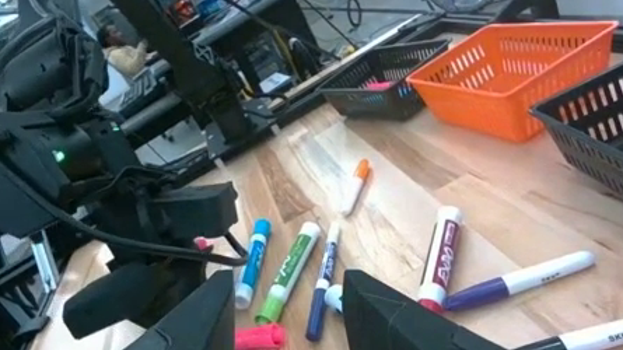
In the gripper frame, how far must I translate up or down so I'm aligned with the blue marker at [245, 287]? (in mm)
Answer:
158 mm down
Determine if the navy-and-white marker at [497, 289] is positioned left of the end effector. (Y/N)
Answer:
N
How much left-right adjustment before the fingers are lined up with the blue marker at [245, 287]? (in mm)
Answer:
11 mm to the left
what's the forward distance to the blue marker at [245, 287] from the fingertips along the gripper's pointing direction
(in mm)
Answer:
262 mm
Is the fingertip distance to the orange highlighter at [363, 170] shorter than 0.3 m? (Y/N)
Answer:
N
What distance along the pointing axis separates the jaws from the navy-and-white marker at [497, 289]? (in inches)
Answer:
5.6 in
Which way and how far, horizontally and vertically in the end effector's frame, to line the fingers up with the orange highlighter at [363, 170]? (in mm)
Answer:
113 mm to the right and 78 mm down
